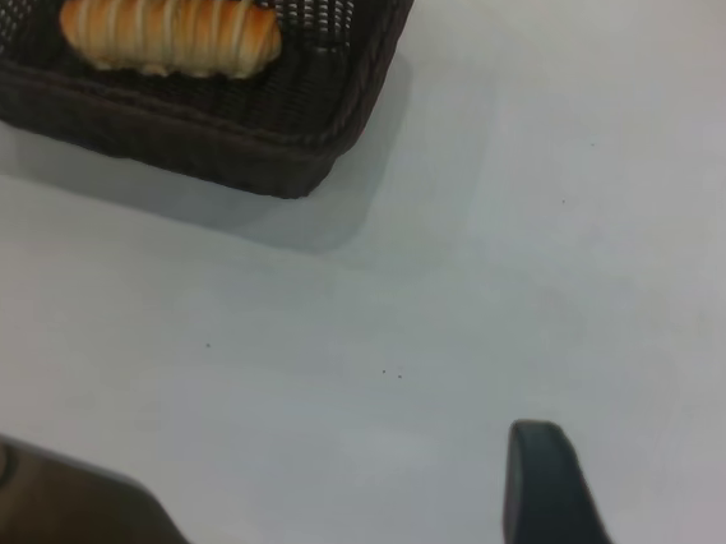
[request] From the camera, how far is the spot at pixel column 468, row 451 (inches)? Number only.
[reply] 17.3
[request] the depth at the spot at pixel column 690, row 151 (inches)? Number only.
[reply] 22.1
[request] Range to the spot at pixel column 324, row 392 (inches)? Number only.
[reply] 17.8
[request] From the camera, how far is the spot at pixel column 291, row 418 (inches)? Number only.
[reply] 17.4
